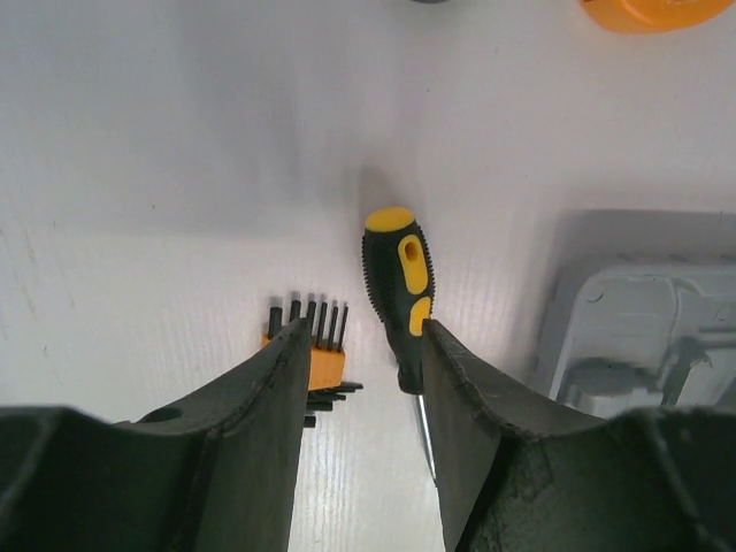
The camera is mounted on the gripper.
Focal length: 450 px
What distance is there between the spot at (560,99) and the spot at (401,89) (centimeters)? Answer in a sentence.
The segment joining the spot at (560,99) and the spot at (401,89) has a length of 6.1 cm.
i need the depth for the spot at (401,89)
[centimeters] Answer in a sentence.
The spot at (401,89) lies at roughly 15.7 cm from the camera.
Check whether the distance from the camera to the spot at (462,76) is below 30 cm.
Yes.
